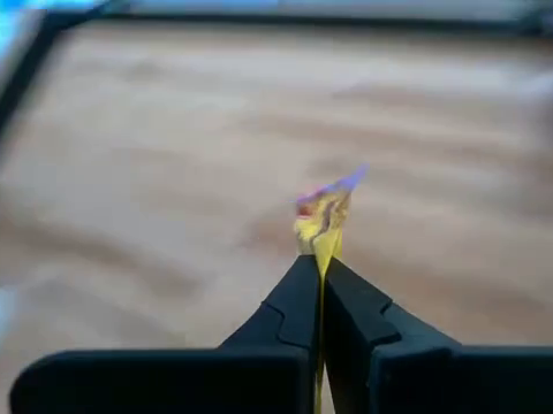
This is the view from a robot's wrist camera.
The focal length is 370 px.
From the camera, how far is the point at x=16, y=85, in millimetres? 687 mm
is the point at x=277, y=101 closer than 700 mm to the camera Yep
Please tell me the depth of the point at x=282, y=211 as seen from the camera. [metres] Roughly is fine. 0.40 m
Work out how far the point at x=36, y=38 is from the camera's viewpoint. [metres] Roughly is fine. 0.72 m
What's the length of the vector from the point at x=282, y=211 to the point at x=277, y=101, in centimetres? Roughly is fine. 14 cm
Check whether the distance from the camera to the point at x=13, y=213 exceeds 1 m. Nope
